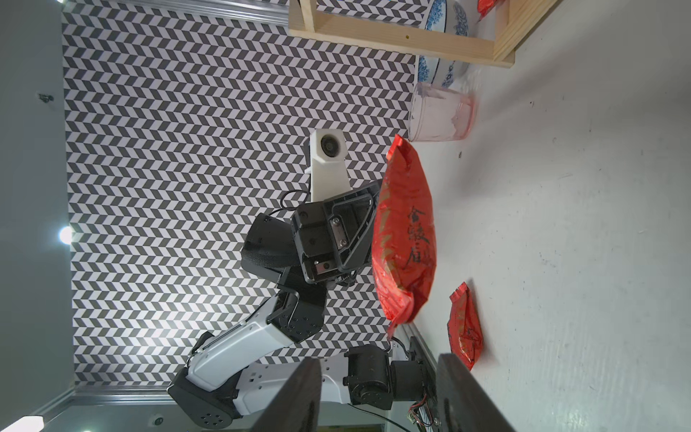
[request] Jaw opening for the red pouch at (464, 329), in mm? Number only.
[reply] 35
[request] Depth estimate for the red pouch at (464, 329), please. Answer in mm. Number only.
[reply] 265
